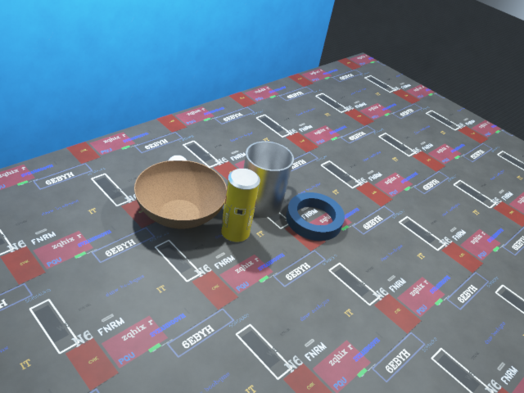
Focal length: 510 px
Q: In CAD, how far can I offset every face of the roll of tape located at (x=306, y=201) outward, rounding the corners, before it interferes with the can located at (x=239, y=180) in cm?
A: 8.1
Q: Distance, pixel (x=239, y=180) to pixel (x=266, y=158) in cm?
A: 16.4
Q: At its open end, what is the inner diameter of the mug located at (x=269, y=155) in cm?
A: 8.4
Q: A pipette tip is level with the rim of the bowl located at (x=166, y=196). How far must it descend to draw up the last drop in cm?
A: 6.1
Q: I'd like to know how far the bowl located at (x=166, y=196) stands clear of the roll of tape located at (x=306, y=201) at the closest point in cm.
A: 12.6
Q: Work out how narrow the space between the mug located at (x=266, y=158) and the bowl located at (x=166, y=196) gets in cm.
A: 3.7
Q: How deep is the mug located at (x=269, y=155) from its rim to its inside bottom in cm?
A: 11.4
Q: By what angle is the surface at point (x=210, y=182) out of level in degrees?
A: 59
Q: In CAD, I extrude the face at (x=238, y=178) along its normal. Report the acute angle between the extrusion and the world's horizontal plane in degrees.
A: 89
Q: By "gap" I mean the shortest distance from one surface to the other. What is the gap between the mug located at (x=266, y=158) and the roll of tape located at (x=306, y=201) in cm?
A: 1.2
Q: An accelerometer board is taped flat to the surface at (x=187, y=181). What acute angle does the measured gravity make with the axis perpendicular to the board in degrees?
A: 49
